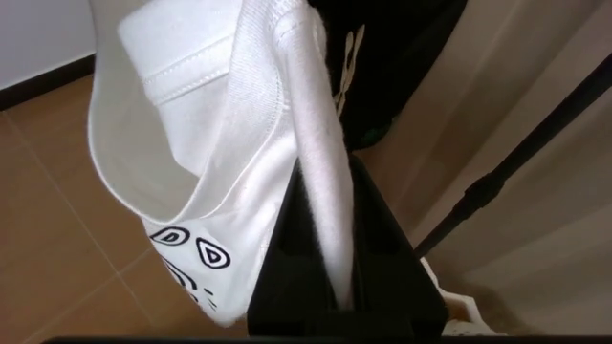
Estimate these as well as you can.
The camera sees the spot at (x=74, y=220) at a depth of 111.6 cm.
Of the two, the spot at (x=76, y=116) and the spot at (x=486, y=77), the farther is the spot at (x=76, y=116).
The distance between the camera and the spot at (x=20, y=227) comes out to 107.1 cm.
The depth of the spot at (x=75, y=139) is 130.3 cm.
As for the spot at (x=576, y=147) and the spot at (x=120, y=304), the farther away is the spot at (x=120, y=304).
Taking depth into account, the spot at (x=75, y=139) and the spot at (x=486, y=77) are 151.8 cm apart.
